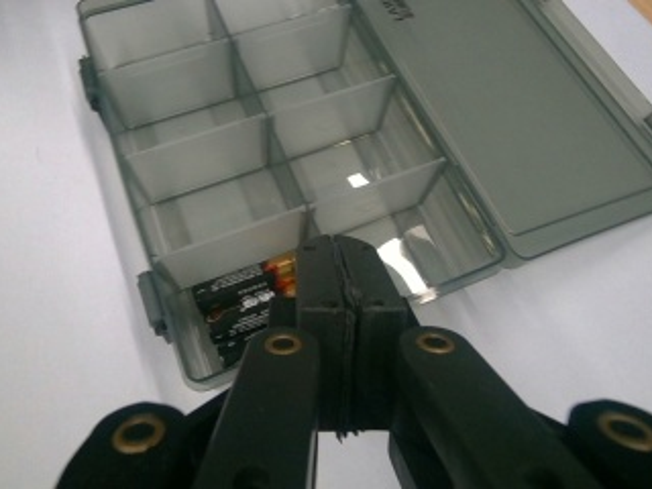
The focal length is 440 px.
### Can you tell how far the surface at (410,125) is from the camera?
The surface at (410,125) lies at roughly 24.2 cm from the camera.

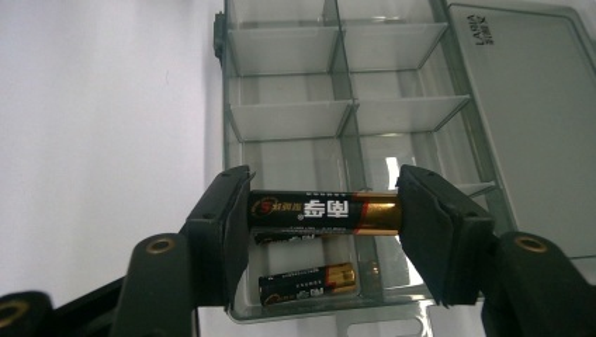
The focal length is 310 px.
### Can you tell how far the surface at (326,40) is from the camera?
The surface at (326,40) lies at roughly 17.9 cm from the camera.

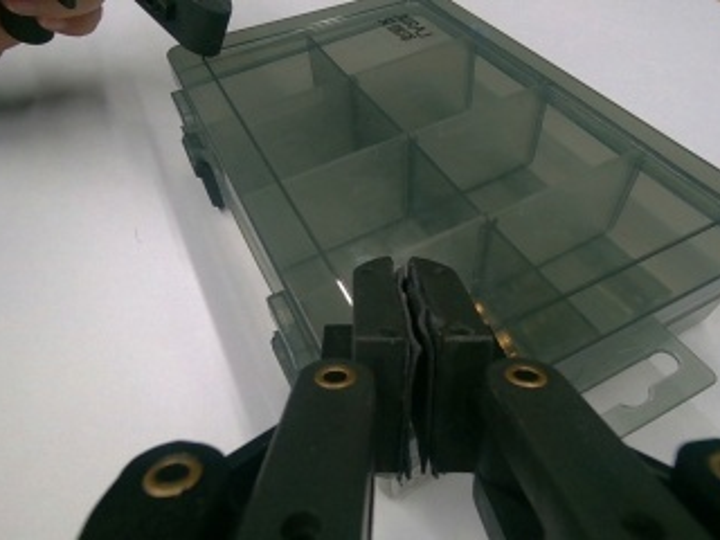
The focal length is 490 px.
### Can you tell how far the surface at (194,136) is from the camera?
The surface at (194,136) lies at roughly 20.1 cm from the camera.

